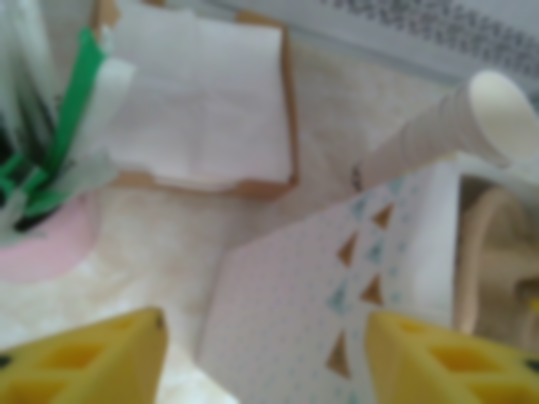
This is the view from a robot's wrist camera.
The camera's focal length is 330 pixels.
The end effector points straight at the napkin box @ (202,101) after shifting 6.6 centimetres to the left and 1.8 centimetres up.
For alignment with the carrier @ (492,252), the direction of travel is right.
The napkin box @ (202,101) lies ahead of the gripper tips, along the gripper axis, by 28.1 centimetres.
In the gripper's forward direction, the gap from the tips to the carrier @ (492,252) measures 6.3 centimetres.
